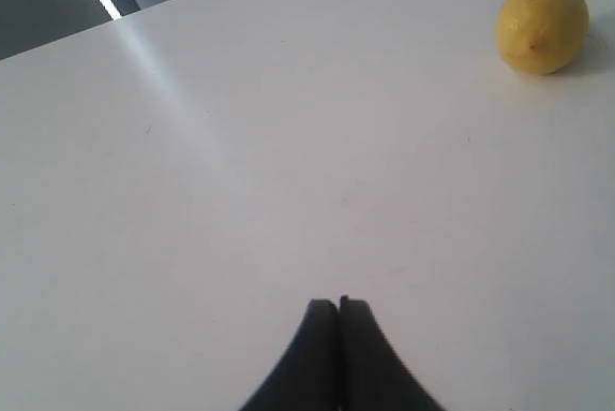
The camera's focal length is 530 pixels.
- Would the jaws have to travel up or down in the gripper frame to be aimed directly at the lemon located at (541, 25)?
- up
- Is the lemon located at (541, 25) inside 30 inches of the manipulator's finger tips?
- yes
